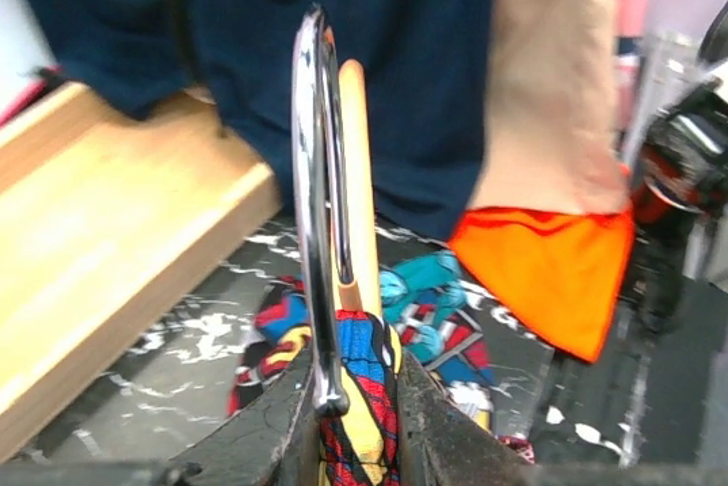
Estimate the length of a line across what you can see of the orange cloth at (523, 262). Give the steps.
Actual size ~ 15.3 cm
Opposite edges: (451, 242), (618, 288)
Apparent size = sqrt((618 - 451)**2 + (288 - 242)**2) = 173 px
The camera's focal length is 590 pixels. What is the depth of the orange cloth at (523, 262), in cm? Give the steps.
Distance = focal length * actual size / apparent size = 590 * 15.3 / 173 = 52.2 cm
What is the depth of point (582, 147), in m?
0.51
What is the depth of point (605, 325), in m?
0.50
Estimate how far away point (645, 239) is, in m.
0.55
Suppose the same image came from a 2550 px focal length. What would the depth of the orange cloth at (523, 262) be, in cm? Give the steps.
Distance = focal length * actual size / apparent size = 2550 * 15.3 / 173 = 225.5 cm
